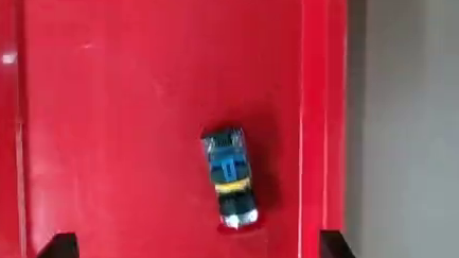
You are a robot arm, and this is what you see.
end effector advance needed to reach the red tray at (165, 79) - 6 inches
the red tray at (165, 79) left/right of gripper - left
